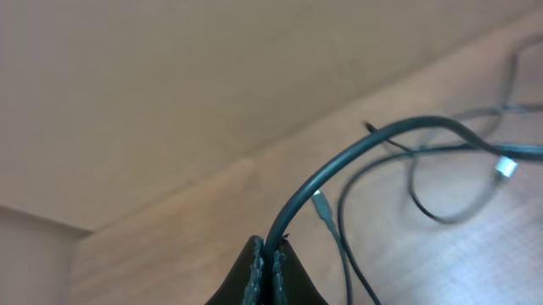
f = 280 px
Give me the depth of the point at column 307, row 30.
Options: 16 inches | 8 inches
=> 16 inches
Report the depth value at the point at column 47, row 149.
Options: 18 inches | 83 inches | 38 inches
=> 18 inches
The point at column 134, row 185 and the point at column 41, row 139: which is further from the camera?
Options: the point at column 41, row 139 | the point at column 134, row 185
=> the point at column 134, row 185
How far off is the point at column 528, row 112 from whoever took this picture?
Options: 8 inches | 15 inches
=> 15 inches
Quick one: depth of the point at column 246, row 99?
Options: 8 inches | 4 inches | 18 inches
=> 18 inches
